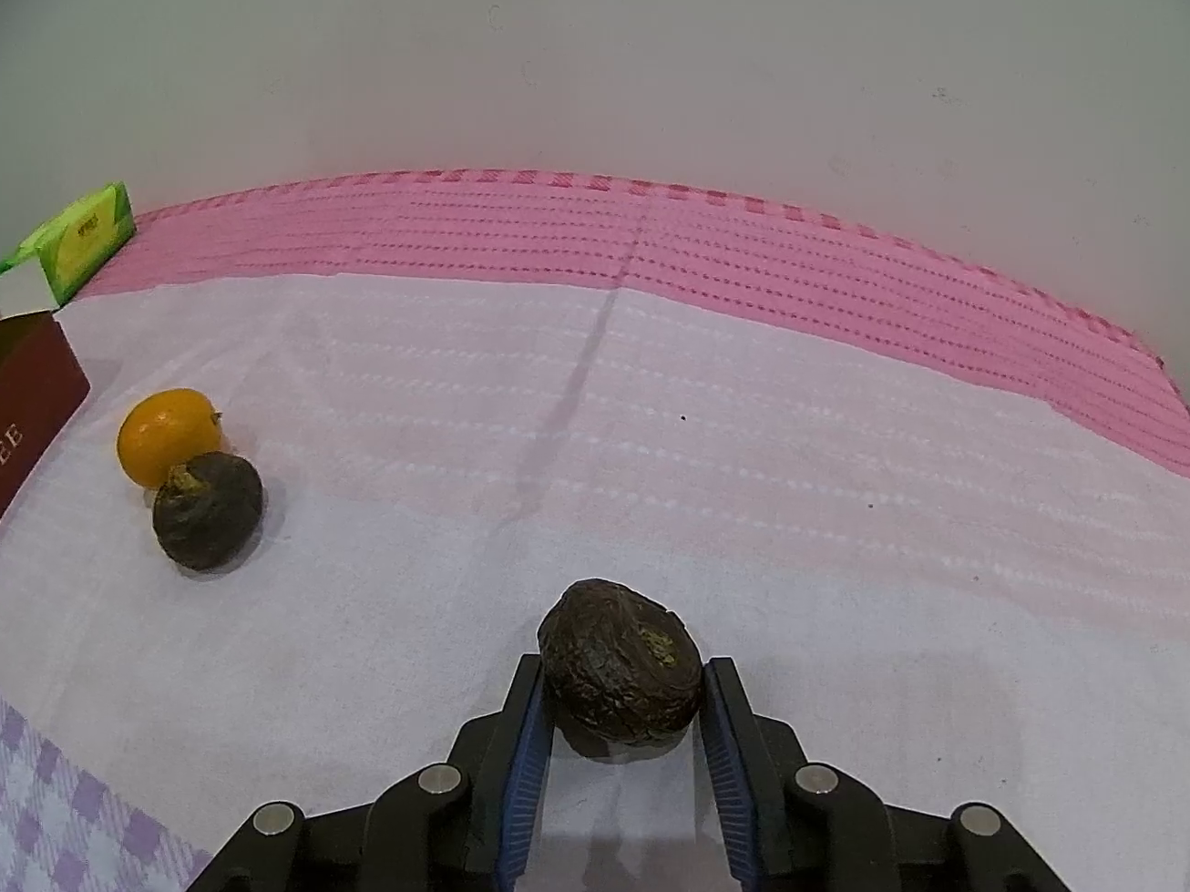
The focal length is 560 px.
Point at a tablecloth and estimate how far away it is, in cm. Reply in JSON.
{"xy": [721, 458], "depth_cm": 18.1}
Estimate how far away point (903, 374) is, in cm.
22.7
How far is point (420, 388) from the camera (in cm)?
19.1
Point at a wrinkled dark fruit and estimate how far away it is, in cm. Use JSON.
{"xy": [620, 668], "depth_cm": 10.5}
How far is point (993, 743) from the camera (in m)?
0.13
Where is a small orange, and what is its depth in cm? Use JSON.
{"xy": [169, 435], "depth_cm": 13.1}
